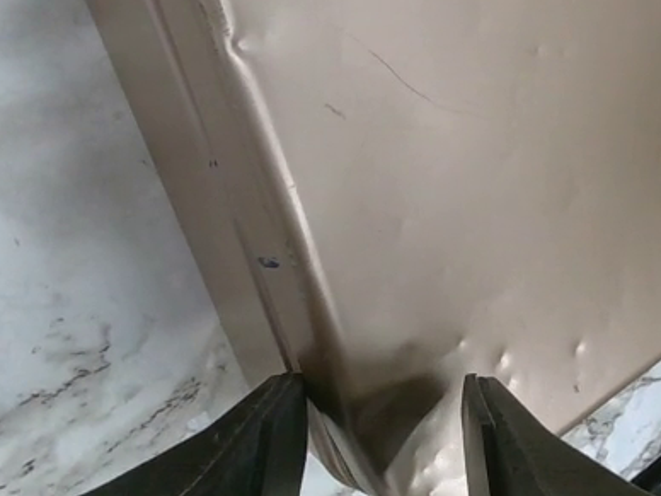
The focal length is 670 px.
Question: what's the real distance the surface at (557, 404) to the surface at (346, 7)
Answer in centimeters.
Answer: 11.1

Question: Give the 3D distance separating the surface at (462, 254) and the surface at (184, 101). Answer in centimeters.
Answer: 6.6

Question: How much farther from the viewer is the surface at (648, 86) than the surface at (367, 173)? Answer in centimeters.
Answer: 3.3

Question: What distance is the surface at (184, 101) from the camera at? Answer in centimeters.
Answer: 14.1

